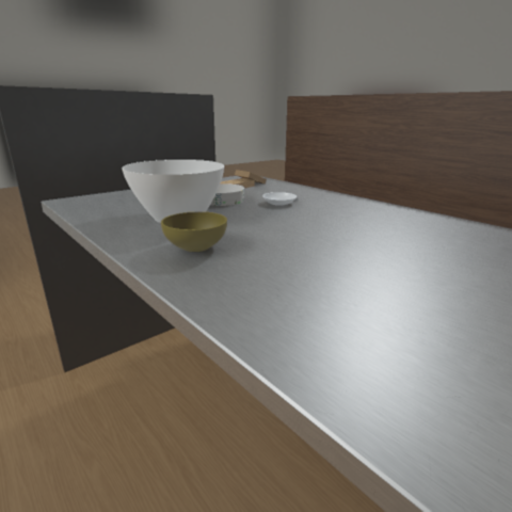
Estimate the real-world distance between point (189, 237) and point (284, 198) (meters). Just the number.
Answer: 0.430
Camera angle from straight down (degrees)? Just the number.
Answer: 68
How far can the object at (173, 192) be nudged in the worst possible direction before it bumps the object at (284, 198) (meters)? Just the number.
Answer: 0.139
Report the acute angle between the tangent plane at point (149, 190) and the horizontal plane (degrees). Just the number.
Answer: 69
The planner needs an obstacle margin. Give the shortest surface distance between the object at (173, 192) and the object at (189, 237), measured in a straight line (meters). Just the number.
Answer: 0.053
